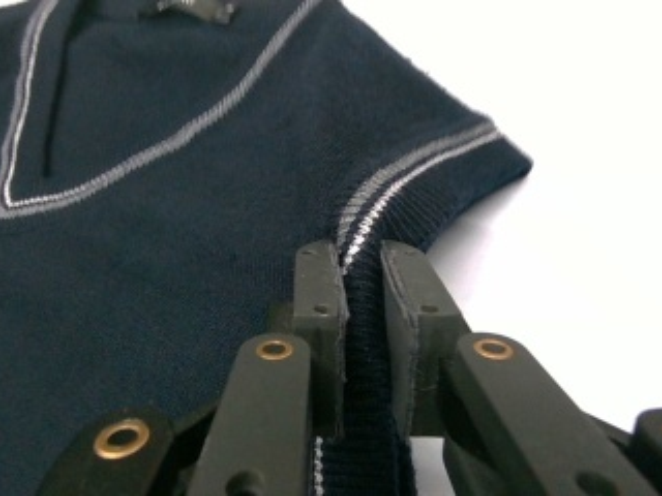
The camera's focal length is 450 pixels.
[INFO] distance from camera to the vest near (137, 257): 17.7 cm
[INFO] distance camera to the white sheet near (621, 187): 15.0 cm
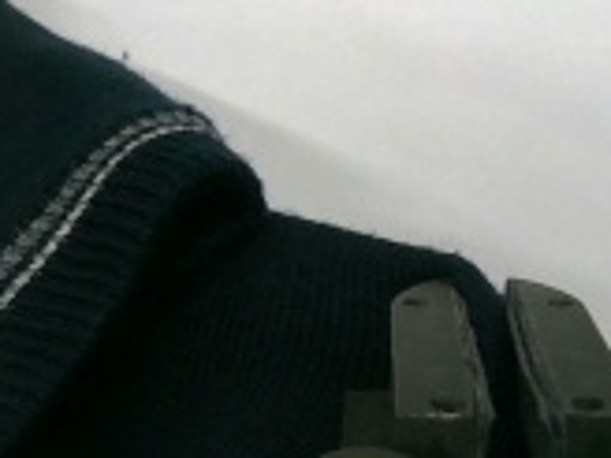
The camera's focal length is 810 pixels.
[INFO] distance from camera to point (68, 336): 10.0 cm
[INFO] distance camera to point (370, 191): 16.9 cm
